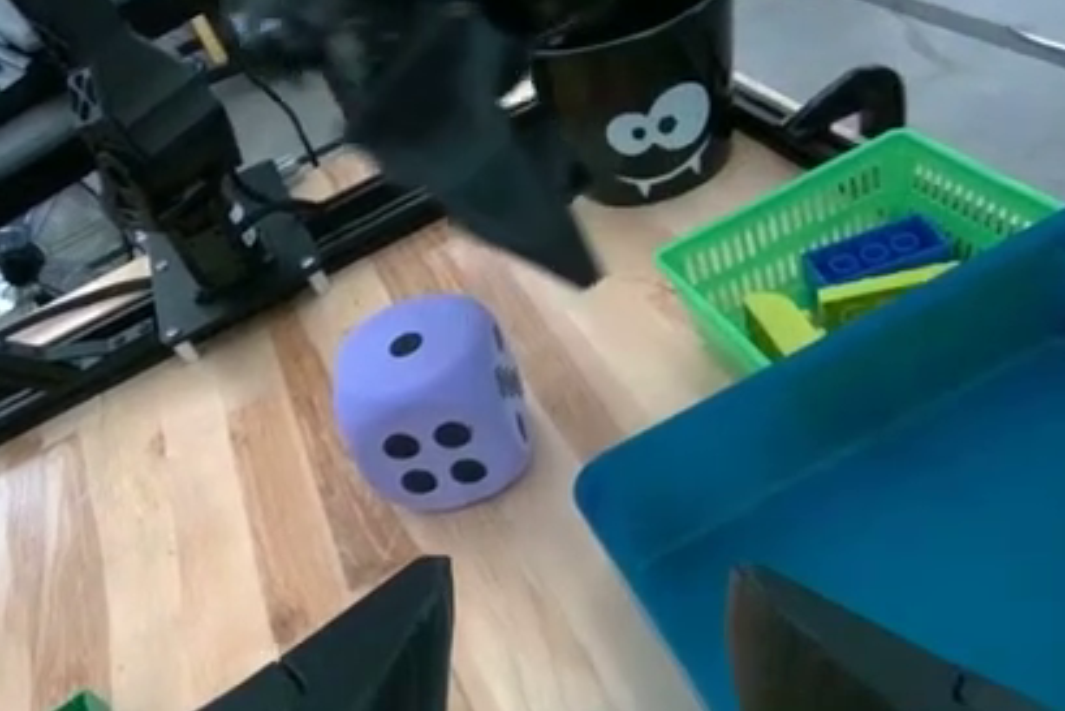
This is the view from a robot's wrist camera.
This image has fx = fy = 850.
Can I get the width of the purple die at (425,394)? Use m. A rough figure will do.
0.09m or so.
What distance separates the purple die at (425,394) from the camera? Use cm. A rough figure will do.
Its depth is about 38cm.
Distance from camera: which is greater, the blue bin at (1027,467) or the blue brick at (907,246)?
The blue brick.
